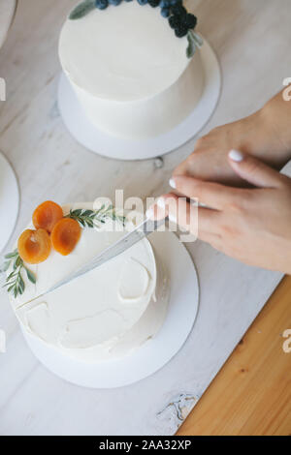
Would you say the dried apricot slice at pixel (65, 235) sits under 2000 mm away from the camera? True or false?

True

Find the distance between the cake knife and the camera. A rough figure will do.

Maybe 892 mm.

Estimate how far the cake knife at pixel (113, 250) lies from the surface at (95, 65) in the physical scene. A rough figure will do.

Roughly 266 mm.

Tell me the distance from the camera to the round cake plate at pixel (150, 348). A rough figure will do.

I'd estimate 953 mm.

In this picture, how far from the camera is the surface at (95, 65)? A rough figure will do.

The camera is 991 mm from the surface at (95, 65).

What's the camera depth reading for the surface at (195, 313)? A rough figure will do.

Maybe 967 mm.

